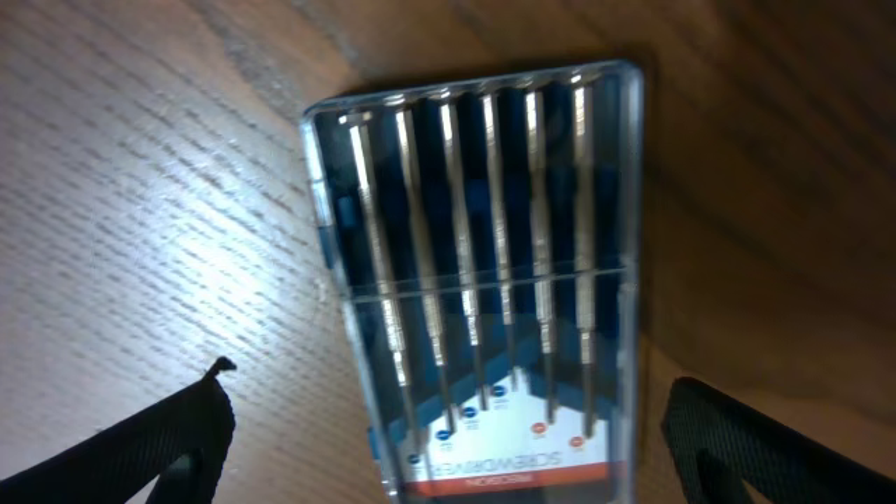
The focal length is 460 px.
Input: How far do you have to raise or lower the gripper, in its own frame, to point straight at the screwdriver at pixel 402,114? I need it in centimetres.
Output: Move the gripper 5.6 centimetres up.
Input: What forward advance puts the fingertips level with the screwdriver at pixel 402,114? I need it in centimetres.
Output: 3.6 centimetres along the approach axis.
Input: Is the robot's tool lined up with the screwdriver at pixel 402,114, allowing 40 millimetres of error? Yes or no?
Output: no
